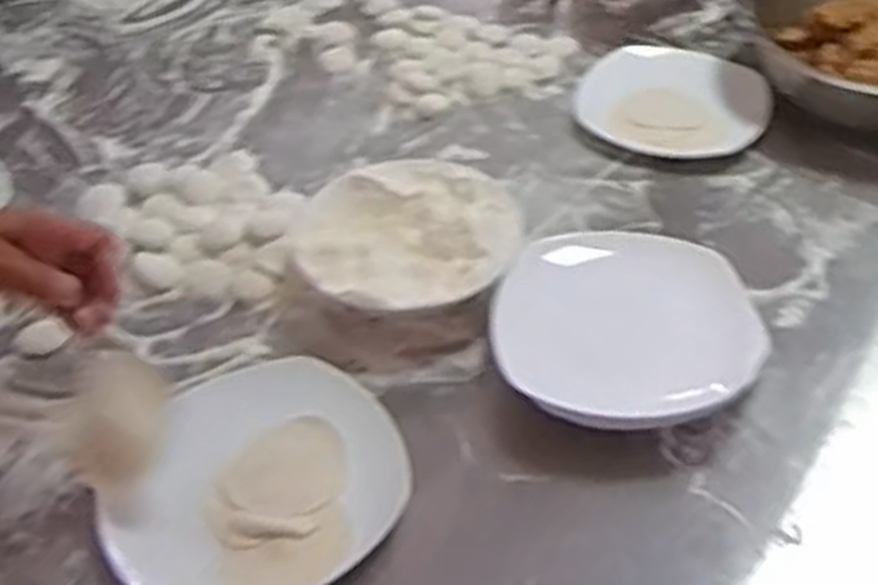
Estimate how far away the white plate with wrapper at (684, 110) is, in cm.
99.2
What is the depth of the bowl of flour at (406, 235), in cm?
80.7
